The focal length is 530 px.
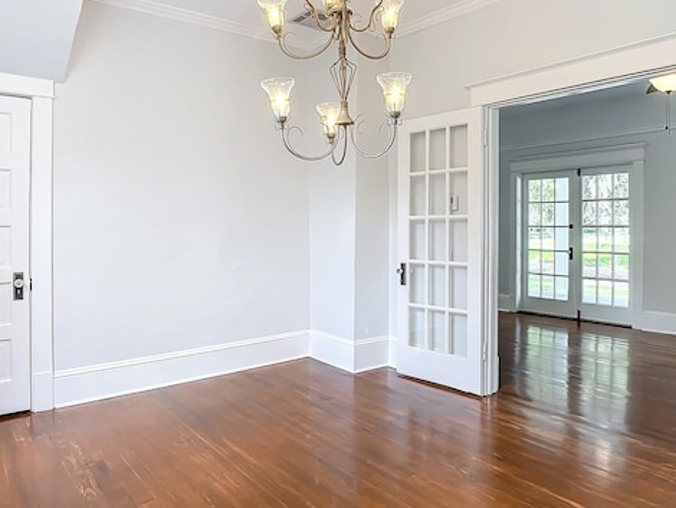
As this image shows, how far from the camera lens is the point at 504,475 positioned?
290 centimetres

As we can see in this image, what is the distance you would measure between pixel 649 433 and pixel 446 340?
5.01ft

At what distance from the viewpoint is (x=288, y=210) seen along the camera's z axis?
5.17 metres

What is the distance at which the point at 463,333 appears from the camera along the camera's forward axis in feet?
14.1

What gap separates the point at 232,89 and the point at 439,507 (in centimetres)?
371

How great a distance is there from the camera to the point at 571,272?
7.76 meters

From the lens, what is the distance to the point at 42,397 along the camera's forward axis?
394cm

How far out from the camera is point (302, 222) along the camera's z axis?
17.3 feet

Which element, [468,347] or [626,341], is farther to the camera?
[626,341]

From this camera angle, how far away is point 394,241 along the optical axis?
4987mm

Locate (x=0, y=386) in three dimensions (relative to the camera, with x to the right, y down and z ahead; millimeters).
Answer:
(-2349, 915, 3819)

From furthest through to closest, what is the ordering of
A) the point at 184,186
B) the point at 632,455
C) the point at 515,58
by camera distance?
the point at 184,186 > the point at 515,58 > the point at 632,455

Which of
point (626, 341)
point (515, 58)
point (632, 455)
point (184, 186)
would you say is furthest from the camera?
point (626, 341)

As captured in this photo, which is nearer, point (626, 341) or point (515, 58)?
point (515, 58)

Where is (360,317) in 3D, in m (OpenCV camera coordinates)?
(0.21, 0.57, 4.88)

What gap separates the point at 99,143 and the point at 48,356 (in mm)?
1611

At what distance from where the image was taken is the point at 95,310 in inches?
163

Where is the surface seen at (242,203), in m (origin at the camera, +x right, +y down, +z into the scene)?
(-0.87, -0.47, 4.86)

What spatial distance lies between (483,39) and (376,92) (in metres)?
1.17

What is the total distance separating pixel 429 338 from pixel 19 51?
374 cm

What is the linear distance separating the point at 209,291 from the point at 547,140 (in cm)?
581

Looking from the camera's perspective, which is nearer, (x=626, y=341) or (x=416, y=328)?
(x=416, y=328)

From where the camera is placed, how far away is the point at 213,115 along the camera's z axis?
4.64 meters
